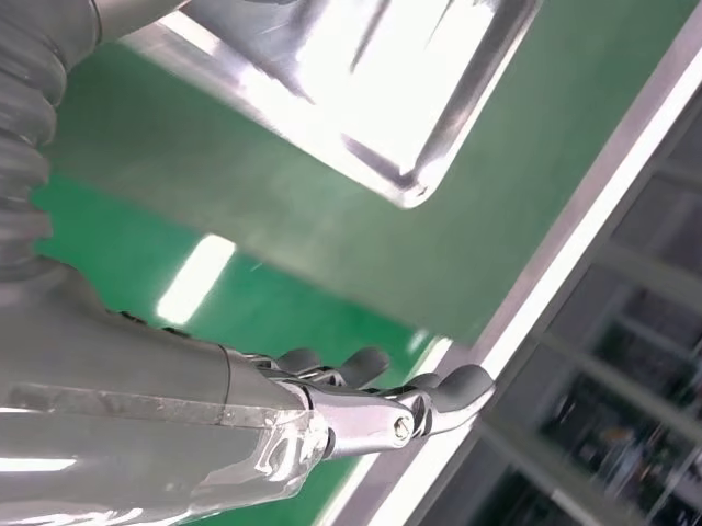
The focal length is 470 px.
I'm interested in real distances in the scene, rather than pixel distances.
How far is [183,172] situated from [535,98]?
1.279ft

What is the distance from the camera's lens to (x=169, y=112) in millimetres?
287

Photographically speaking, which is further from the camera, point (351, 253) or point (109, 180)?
point (351, 253)

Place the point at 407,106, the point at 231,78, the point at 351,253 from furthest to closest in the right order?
the point at 351,253
the point at 407,106
the point at 231,78

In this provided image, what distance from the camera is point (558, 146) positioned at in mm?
581

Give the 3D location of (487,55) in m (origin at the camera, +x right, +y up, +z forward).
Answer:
(0.089, 0.136, 0.306)

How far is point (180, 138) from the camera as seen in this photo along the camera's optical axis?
0.975 feet

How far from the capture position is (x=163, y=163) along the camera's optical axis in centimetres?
29.8

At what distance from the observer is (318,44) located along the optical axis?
0.769 feet

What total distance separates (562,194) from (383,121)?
448 mm

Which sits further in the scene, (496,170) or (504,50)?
(496,170)

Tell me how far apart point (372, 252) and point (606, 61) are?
15.17 inches

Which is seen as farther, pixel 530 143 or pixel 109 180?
pixel 530 143

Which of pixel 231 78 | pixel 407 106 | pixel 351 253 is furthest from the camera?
pixel 351 253

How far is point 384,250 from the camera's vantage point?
1.542 ft

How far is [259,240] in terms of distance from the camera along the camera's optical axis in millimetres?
369

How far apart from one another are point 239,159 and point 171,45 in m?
0.14

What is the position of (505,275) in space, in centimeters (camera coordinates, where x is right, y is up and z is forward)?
(21.3, -1.8, 64.7)

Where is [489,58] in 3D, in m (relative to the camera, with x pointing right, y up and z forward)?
(0.091, 0.134, 0.307)

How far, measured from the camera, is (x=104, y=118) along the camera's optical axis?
10.52 inches

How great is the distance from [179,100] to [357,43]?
114 millimetres

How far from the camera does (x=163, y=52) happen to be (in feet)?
0.61

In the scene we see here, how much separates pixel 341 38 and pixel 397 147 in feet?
0.25
